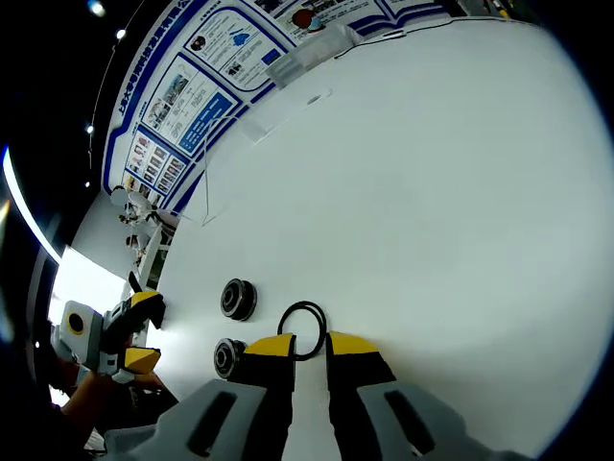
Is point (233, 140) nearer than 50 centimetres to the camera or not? nope
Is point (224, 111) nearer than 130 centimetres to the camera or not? nope
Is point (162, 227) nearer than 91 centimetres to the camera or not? nope
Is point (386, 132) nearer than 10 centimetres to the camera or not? nope
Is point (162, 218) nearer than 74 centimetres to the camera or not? nope
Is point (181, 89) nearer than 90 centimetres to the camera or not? nope
